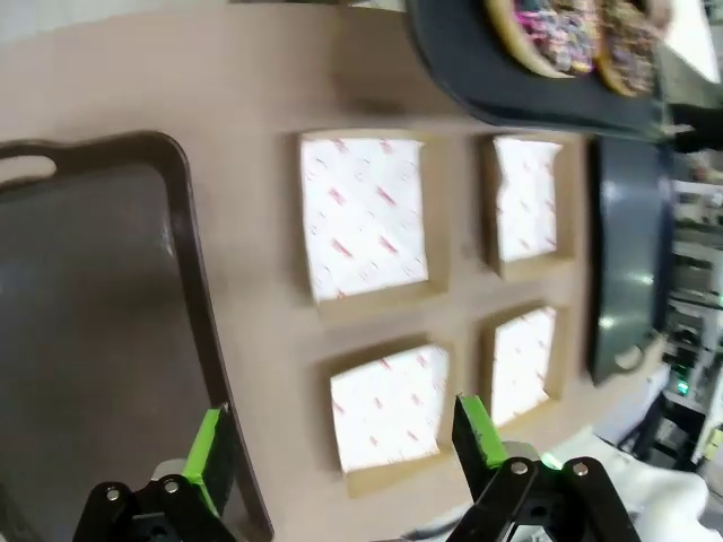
- From this vantage point, how far off is point [638, 233]?
- approx. 545 mm
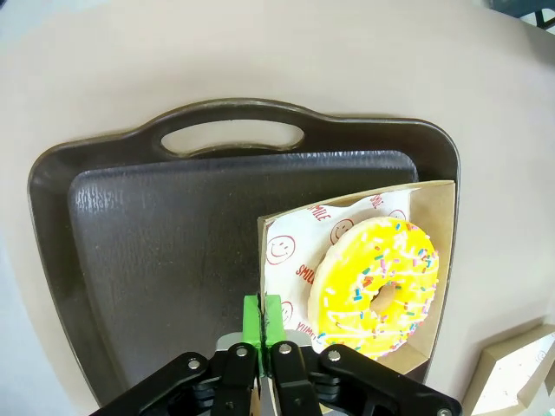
- From this vantage point, how far off is point [200, 194]?
- approx. 202 mm
